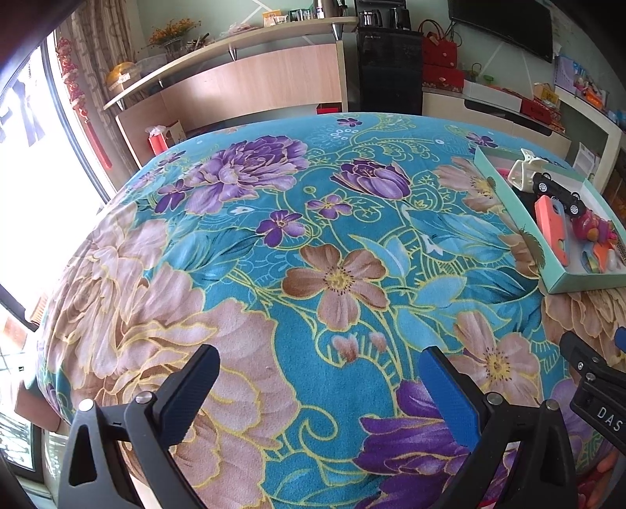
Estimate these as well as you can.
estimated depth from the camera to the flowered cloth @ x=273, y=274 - 18 centimetres
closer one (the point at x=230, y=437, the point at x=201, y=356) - the point at x=201, y=356
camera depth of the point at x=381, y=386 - 13 centimetres
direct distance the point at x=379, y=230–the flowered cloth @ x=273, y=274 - 10 centimetres
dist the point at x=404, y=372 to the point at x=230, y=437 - 11 centimetres
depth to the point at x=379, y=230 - 20 centimetres
